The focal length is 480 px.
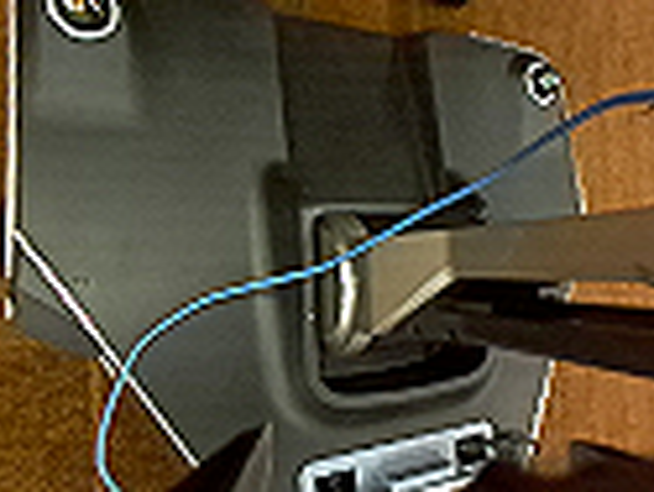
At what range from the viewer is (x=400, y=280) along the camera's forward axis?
338 millimetres

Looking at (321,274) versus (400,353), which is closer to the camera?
(321,274)

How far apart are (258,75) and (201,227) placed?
0.160 metres

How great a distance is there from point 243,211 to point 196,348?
12.6 centimetres

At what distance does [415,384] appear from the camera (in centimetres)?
45.9

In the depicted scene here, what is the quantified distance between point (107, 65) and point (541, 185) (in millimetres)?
508

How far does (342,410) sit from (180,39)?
376mm

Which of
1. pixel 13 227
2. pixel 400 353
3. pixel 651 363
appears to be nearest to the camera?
pixel 651 363

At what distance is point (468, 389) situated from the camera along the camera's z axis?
50.4cm

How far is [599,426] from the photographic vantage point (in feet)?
3.509

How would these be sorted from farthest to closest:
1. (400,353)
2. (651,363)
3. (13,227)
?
(400,353)
(13,227)
(651,363)

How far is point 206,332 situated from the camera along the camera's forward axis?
1.321ft

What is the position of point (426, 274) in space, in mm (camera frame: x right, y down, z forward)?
(67, 19, 318)

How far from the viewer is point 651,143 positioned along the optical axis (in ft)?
3.953

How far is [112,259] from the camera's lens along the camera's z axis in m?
0.391

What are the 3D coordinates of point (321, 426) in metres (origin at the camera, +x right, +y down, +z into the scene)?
(-0.005, 0.164, 0.430)

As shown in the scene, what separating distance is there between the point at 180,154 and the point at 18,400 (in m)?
0.433

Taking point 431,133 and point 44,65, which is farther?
point 431,133

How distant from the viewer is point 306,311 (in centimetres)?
41.2

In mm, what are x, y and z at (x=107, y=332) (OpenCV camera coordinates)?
(-173, 68, 379)

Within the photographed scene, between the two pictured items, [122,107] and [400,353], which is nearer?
[122,107]

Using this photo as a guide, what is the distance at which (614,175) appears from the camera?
3.735 ft

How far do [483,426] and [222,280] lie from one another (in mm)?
322
